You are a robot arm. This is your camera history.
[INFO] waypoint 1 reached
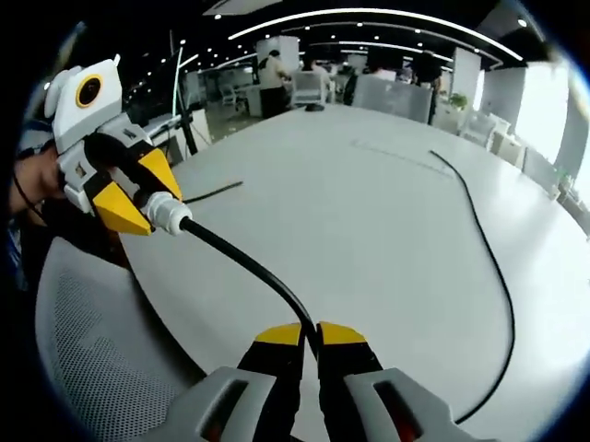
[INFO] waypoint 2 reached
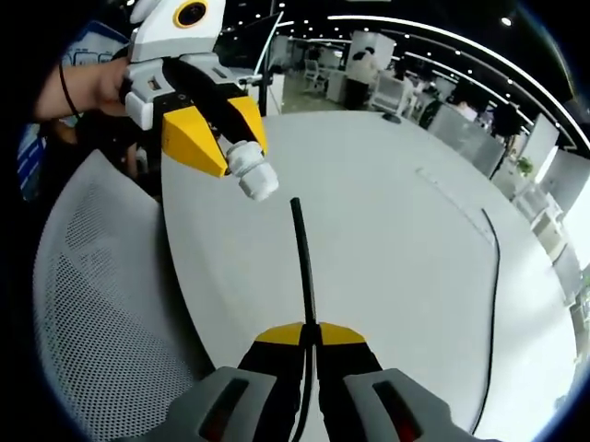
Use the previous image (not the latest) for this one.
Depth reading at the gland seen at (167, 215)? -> 3.5 inches.
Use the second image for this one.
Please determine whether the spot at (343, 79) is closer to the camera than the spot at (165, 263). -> No.
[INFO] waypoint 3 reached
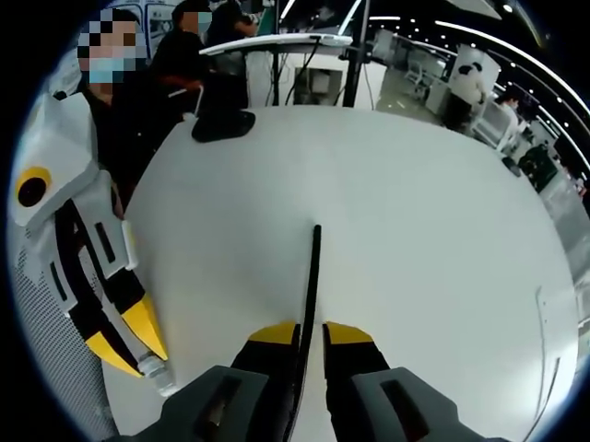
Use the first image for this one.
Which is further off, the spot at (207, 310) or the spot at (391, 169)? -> The spot at (391, 169).
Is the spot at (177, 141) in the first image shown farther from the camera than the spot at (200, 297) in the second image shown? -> Yes.
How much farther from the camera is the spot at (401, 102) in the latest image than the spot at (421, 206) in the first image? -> 88.9 inches.
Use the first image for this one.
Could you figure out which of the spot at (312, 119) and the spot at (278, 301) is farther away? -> The spot at (312, 119).
